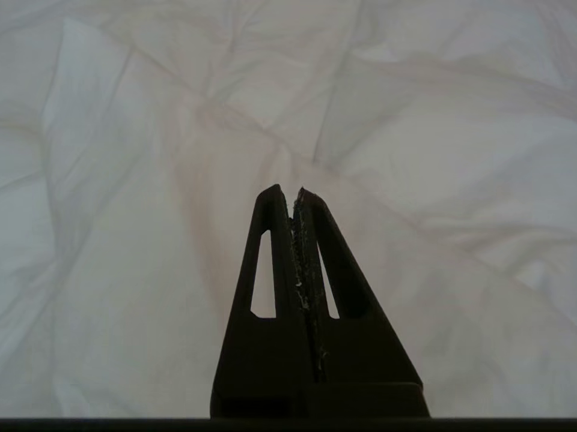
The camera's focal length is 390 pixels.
the surface at x=15, y=218 depth: 25.2 cm.
the surface at x=8, y=263–the surface at x=15, y=218 distance: 3.1 cm.
Euclidean distance the surface at x=20, y=405 to the surface at x=10, y=369: 2.3 cm.
the surface at x=10, y=369 depth from viewpoint: 23.1 cm.
the surface at x=20, y=405 camera distance: 22.9 cm.
the surface at x=8, y=263 z-depth: 24.4 cm.
